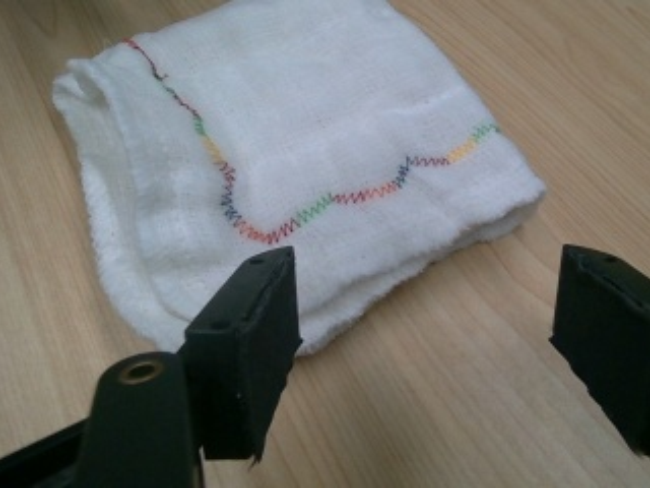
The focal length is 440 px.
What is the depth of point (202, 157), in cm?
14.3
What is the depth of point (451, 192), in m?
0.158
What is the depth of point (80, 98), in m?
0.156
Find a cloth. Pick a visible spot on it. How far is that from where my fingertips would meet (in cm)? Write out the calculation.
Where the fingertips would meet: pixel (424, 269), depth ~ 11.2 cm
Cloth: pixel (281, 125), depth ~ 15.6 cm
Ahead = object depth - fingertip depth = 15.6 - 11.2 = 4.4 cm
Right of the fingertips ~ -4.7 cm
Down from the fingertips ~ -4.8 cm
Straight-line distance = sqrt(ahead**2 + right**2 + down**2) = sqrt(4.4**2 + (-4.7)**2 + (-4.8)**2) = 8.0 cm
